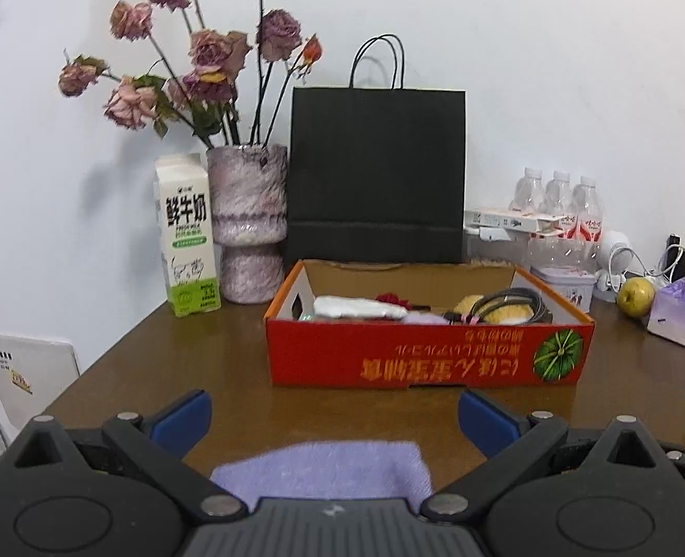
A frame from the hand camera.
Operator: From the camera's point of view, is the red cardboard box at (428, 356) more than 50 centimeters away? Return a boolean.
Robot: False
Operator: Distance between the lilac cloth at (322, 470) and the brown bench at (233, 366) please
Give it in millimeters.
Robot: 217 millimeters
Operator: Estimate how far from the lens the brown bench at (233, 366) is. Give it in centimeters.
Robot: 40.0 centimeters
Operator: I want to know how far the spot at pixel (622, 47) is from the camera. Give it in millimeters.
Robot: 535 millimeters
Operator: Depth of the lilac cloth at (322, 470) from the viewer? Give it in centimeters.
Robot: 21.1 centimeters
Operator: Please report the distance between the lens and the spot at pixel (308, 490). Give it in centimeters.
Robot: 19.4 centimeters
